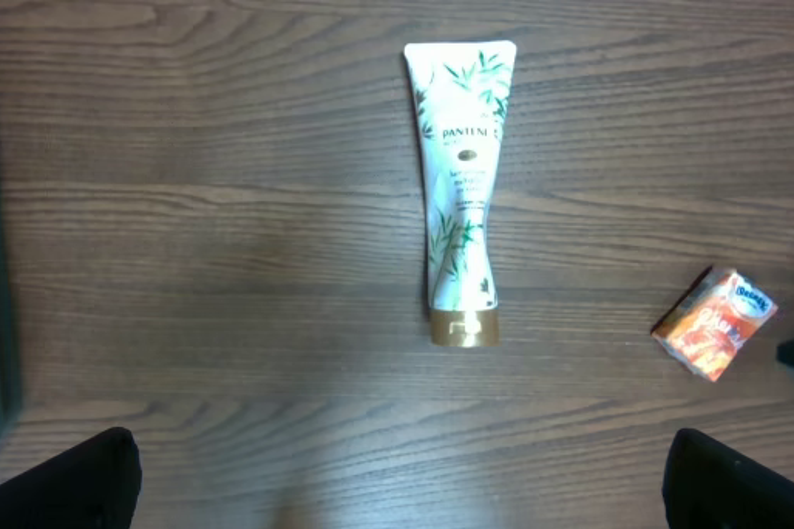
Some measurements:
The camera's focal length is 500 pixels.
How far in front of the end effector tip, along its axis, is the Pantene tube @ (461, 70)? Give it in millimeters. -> 302 millimeters
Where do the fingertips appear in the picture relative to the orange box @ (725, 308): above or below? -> below
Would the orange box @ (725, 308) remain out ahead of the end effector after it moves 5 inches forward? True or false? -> true
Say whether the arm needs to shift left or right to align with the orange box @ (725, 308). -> right
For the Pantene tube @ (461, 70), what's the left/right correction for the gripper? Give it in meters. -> right by 0.048 meters
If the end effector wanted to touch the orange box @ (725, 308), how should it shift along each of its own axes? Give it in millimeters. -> right by 242 millimeters, down by 105 millimeters, forward by 244 millimeters
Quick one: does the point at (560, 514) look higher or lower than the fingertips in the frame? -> lower
